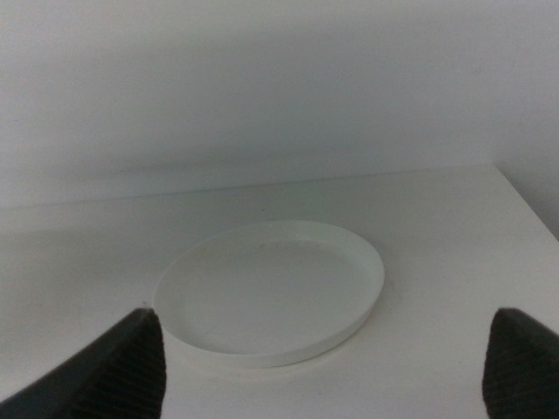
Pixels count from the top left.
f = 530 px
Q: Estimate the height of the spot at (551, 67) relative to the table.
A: Its height is 11.2cm.
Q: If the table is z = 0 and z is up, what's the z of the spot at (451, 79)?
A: Its height is 10.9cm.
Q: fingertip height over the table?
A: The drop is 17.5cm.
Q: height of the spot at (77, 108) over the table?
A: Its height is 11.6cm.
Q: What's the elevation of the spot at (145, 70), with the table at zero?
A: It's 15.2cm up.
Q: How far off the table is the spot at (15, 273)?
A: Its height is 0.0cm.
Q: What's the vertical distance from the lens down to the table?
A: It's 25.7cm up.
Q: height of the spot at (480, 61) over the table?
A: Its height is 12.6cm.
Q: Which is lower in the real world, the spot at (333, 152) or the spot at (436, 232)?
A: It's the spot at (436, 232).
